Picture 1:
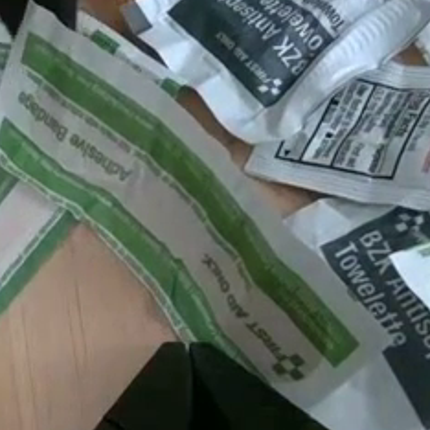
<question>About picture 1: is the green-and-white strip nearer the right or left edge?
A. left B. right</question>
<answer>A</answer>
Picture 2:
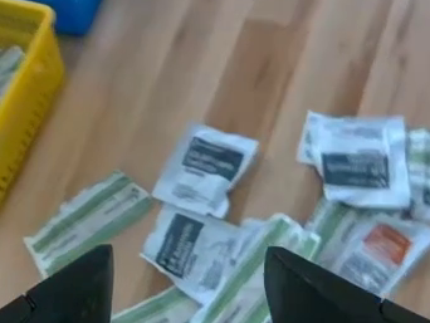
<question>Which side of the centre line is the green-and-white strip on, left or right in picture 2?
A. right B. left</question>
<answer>B</answer>
